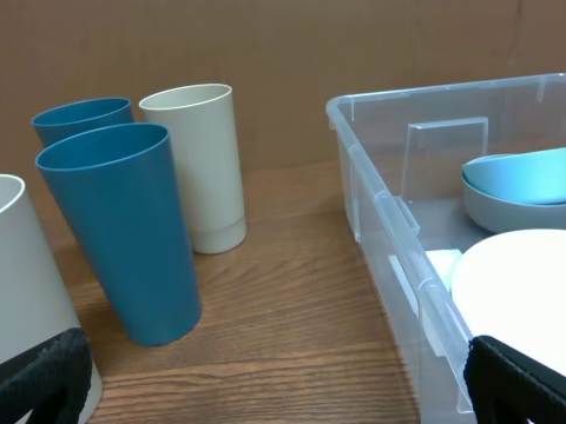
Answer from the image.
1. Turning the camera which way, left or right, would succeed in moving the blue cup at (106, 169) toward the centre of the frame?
left
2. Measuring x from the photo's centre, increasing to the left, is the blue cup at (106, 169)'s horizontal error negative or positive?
positive
